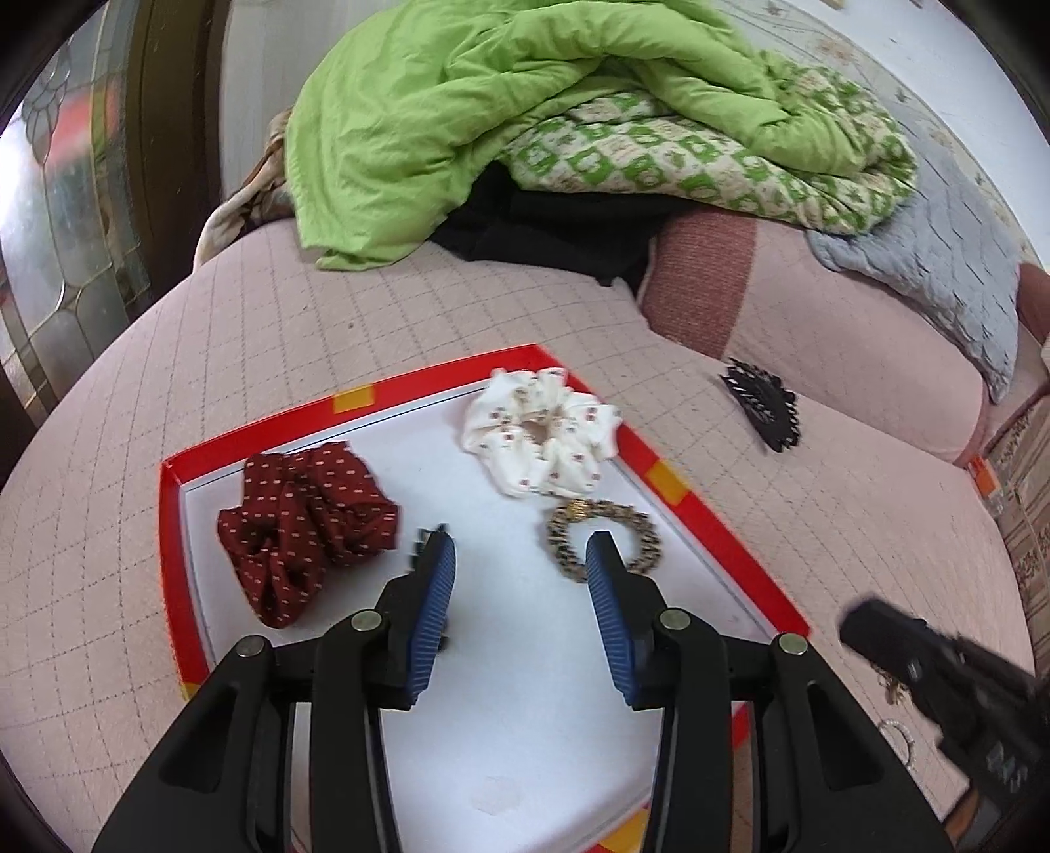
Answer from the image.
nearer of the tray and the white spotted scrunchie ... The tray
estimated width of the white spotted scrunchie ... 0.080 m
